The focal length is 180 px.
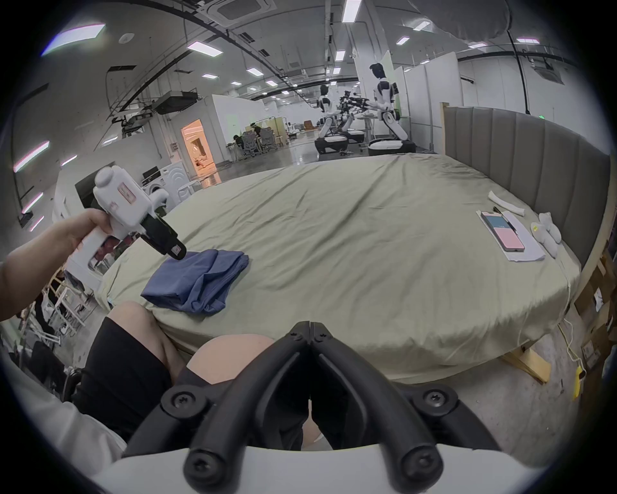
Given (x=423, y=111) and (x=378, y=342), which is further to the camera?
(x=423, y=111)

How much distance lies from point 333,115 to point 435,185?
12.030 ft

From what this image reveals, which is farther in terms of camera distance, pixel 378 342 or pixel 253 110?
pixel 253 110

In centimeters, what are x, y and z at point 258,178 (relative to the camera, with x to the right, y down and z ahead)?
(-31.6, -43.9, 108.2)

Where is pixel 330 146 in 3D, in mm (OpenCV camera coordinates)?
(481, -2187, 3566)

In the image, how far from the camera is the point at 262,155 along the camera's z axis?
6.179 metres

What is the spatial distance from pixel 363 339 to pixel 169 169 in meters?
3.276

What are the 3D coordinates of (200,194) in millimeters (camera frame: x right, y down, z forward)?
(-796, -387, 1169)

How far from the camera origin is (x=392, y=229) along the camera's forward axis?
39.6cm

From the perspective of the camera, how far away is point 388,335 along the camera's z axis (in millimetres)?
212

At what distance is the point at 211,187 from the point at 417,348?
5.056 feet

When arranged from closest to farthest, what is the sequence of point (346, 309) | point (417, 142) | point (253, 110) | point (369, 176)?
point (346, 309)
point (369, 176)
point (417, 142)
point (253, 110)

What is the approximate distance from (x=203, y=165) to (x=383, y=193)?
893.9 centimetres

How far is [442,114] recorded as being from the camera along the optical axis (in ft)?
2.567

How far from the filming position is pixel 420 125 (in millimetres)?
2739

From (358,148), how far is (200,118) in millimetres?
6507

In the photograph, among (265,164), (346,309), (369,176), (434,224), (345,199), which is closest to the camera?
(346,309)

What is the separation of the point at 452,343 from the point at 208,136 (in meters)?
8.572

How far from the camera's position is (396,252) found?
0.335m

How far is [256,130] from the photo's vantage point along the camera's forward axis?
6098 millimetres

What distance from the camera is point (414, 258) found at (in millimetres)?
313

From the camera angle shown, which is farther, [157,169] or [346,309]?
[157,169]

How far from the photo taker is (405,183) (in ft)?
1.959
